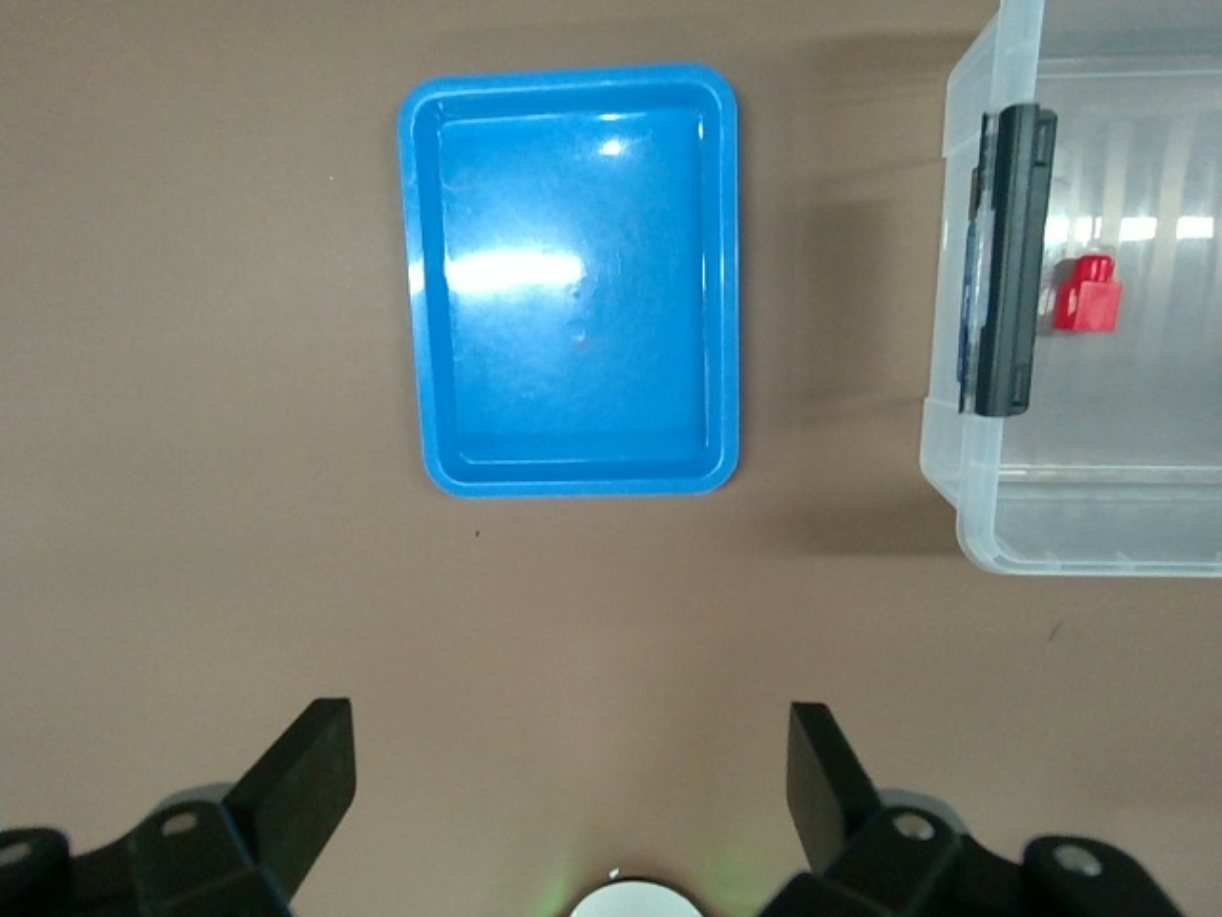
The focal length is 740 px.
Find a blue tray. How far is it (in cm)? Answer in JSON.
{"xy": [573, 308], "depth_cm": 62.0}
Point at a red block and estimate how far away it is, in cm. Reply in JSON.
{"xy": [1087, 295], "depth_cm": 55.6}
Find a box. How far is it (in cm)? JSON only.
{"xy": [993, 533], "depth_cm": 46.7}
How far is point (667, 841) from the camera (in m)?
0.71
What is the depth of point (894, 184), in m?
0.59
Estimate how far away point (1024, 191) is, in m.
0.42
